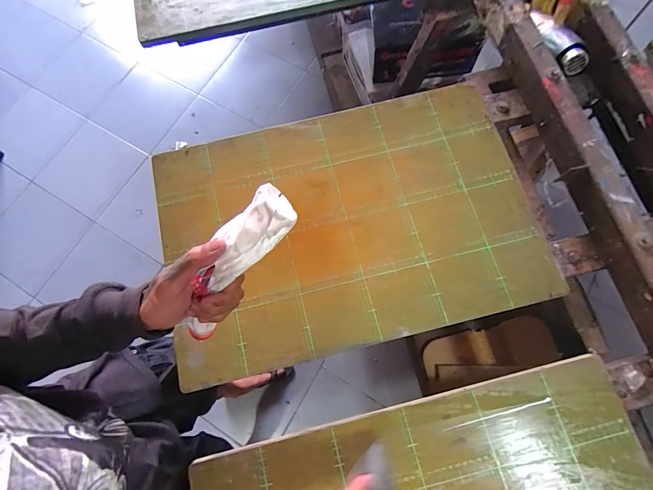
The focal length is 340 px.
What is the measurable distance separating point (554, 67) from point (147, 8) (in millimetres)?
761

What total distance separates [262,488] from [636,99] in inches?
32.19

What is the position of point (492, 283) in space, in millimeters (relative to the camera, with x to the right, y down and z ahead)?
(252, 59, 527)

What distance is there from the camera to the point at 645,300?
48.8 cm

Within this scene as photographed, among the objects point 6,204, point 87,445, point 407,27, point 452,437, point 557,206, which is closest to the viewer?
point 87,445

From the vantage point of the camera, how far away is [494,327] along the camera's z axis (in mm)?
1099

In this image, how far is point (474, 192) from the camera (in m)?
0.562

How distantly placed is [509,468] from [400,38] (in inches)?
42.11

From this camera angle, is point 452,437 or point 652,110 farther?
point 652,110

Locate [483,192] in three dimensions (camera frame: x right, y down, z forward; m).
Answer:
(0.256, -0.086, 0.562)

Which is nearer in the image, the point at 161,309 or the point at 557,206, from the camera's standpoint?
the point at 161,309

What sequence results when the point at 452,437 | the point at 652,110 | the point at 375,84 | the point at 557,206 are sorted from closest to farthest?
1. the point at 452,437
2. the point at 652,110
3. the point at 557,206
4. the point at 375,84

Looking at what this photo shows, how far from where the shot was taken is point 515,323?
3.518 ft

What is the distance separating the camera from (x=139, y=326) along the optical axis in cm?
33.8

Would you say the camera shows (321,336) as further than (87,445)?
Yes

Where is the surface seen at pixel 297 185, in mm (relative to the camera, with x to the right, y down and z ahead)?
(-51, -101, 571)

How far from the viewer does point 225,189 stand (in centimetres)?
56.1

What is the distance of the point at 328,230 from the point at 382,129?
20.7 centimetres

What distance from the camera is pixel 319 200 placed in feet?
1.846

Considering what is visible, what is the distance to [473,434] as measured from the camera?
474mm

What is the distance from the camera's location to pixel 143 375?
1.732 ft

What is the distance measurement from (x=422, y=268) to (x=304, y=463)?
32.5 centimetres

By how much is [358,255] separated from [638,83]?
1.728ft
